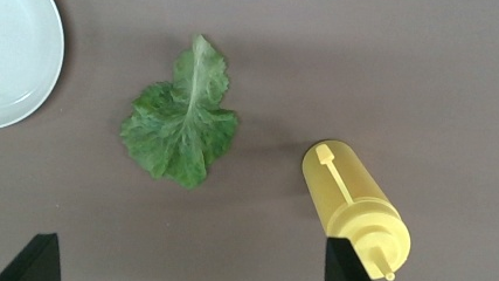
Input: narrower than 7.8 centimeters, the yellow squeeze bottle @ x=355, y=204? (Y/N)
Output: Y
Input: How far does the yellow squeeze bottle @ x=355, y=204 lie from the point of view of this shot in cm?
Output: 36.7 centimeters
